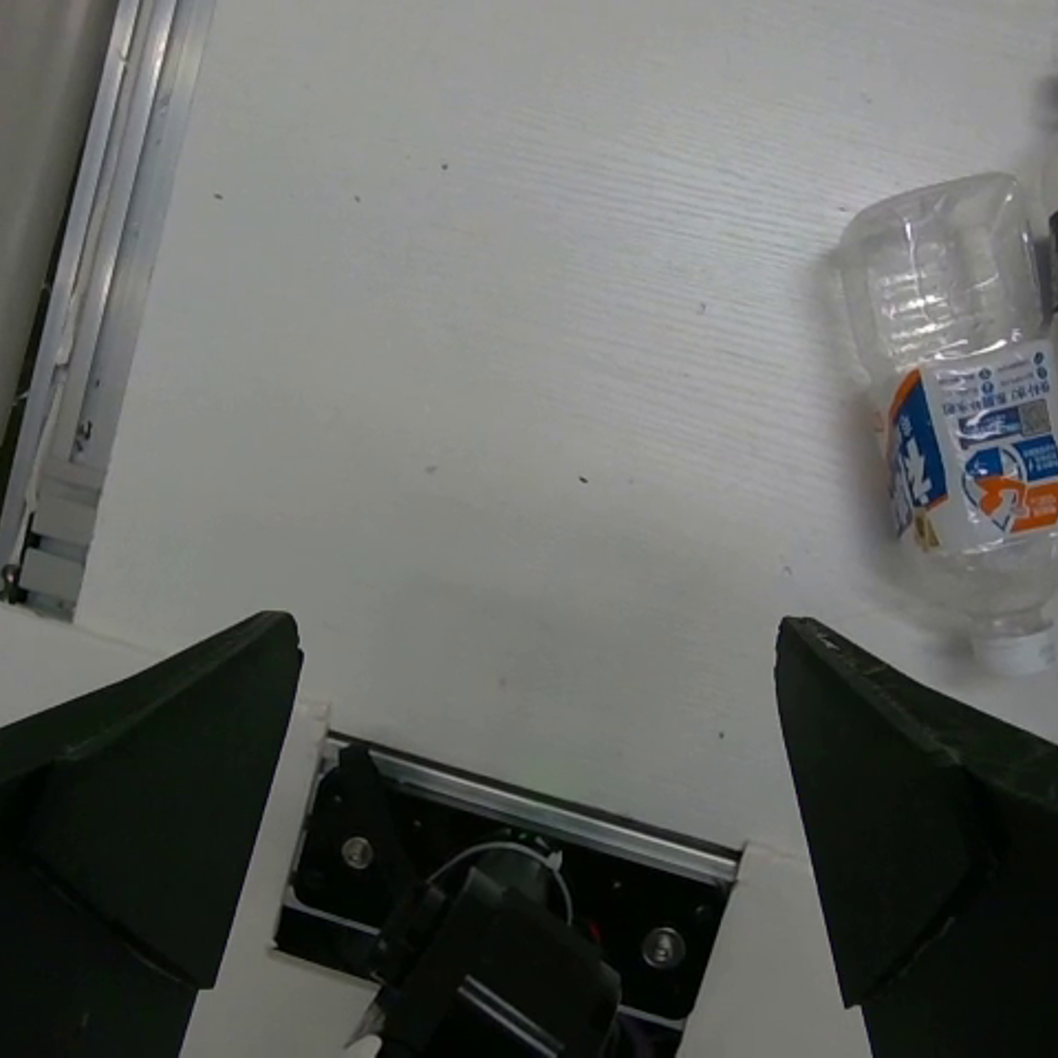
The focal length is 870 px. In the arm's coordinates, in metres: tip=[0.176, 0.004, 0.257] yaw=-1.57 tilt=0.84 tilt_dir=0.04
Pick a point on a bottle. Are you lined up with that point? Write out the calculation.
Bottle: pixel (935, 258)
Spot straight below the gripper: (582, 547)
Error right in the image ~ 0.136 m
Error up in the image ~ 0.114 m
Image right, in the arm's axes = (cos(yaw), sin(yaw)) = (cos(-1.57), sin(-1.57)) = (0.001, -1.000)
Image up, in the arm's axes = (-sin(yaw), cos(yaw)) = (1.000, 0.001)
Move = error right * image right + error up * image up = 0.136 * (0.001, -1.000) + 0.114 * (1.000, 0.001) = (0.114, -0.136) m
New position = tip + move = (0.176, 0.004) + (0.114, -0.136) = (0.290, -0.132) m
Distance to move = sqrt(0.114**2 + (-0.136)**2) = 0.177 m
Lined up (within 0.02 m)? 0.177 >= 0.02, so no
